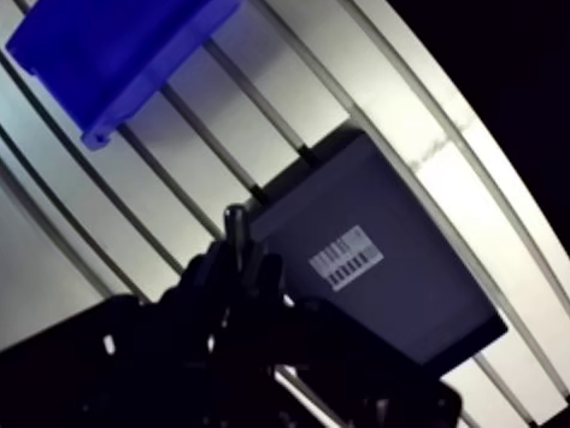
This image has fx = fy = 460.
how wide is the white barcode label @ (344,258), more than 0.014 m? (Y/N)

Y

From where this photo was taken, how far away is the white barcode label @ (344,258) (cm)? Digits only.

37.4

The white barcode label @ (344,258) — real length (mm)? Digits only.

51

